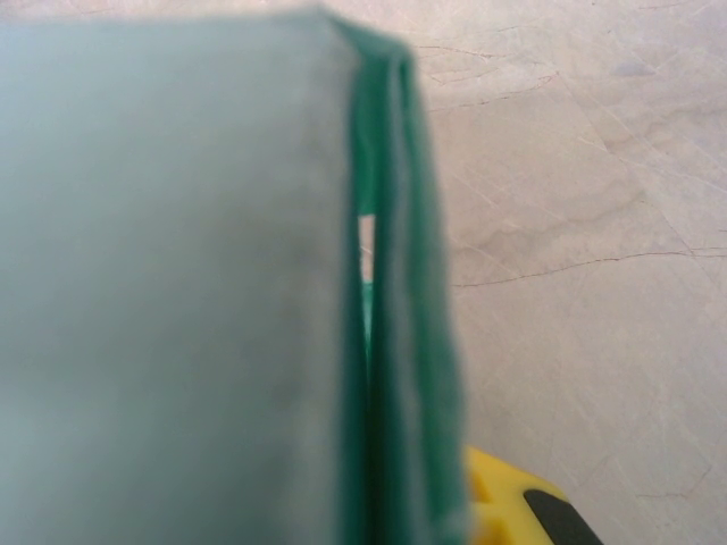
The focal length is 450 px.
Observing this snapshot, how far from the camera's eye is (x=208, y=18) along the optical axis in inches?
8.92

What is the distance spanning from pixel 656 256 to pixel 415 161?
89mm

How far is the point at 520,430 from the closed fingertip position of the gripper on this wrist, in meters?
0.068

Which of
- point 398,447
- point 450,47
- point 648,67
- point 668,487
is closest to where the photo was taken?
point 398,447

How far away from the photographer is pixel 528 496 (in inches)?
2.39

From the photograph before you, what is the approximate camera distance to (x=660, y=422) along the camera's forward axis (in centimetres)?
13.1

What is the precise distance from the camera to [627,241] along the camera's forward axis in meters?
0.150

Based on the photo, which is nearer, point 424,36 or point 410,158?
point 410,158

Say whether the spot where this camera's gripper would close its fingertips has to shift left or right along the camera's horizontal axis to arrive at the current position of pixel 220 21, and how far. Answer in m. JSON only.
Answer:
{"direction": "left", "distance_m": 0.070}

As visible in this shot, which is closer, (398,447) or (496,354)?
(398,447)

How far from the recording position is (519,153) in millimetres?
168

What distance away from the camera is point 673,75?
16.5 cm

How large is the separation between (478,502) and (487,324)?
9.4 centimetres

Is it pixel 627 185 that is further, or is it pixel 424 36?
pixel 424 36

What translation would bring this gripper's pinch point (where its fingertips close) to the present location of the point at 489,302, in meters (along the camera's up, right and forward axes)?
(0.025, 0.043, 0.060)

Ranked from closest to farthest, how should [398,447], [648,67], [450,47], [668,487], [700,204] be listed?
[398,447], [668,487], [700,204], [648,67], [450,47]

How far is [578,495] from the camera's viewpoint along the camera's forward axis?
0.425ft

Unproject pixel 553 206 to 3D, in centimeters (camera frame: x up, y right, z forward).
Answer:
(2.4, 7.0, 15.9)

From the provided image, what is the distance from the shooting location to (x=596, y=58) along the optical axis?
0.572ft

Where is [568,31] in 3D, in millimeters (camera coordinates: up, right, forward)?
(100, 86, 181)

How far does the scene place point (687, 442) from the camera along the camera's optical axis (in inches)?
5.04

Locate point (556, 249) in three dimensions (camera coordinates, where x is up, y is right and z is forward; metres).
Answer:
(0.009, 0.068, 0.154)

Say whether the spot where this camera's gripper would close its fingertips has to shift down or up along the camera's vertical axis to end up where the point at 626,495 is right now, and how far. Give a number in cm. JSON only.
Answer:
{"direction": "down", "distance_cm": 2.9}

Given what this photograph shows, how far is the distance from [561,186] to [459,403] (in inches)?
3.38

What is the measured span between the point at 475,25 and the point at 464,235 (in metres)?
0.099

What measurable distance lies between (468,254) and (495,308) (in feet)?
0.070

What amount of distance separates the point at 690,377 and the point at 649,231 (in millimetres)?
48
